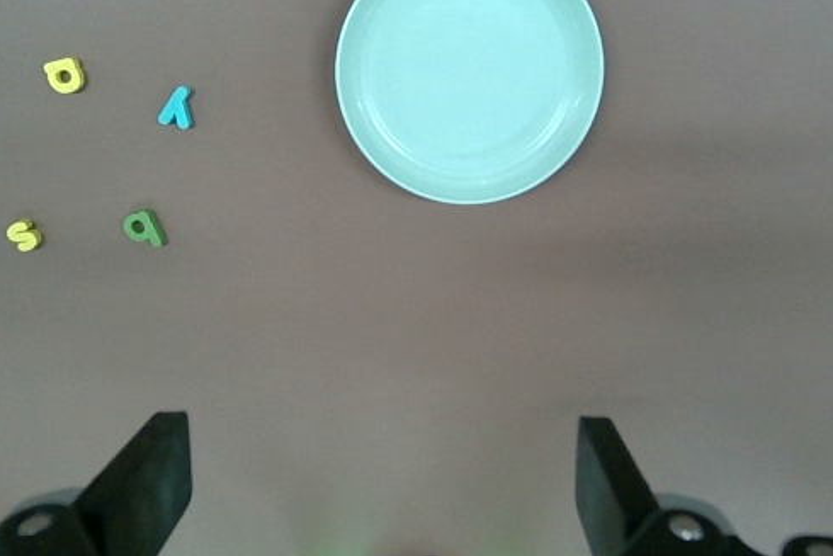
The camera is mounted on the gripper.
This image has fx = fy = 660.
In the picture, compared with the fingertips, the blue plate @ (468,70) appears higher.
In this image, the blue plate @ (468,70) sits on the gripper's right.
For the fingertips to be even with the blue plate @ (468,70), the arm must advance 36cm.
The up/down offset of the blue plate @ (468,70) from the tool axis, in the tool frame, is 11cm up.
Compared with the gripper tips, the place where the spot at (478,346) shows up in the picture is higher.
